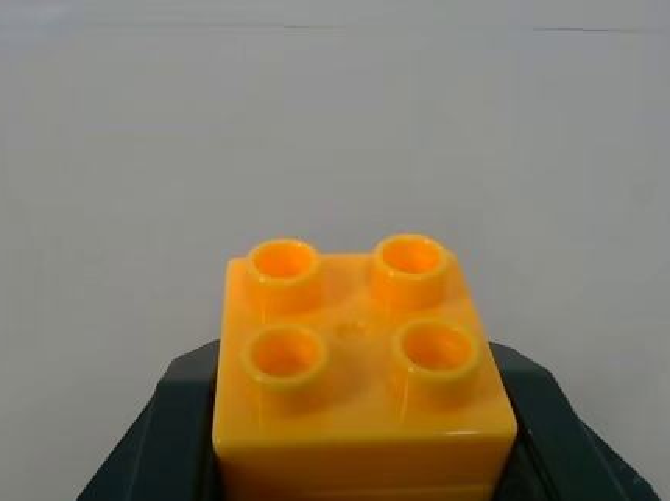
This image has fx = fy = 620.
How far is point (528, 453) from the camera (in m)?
0.064
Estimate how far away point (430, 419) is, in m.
0.065
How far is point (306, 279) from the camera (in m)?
0.074
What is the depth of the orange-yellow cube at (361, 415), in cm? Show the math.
Actual size ≈ 3.2 cm
Opposite edges: (213, 418), (511, 413)
Apparent size = √((511 - 213)² + (418 - 413)²) = 298 px
Depth = focal length × actual size / apparent size = 620 × 3.2 / 298 = 6.7 cm
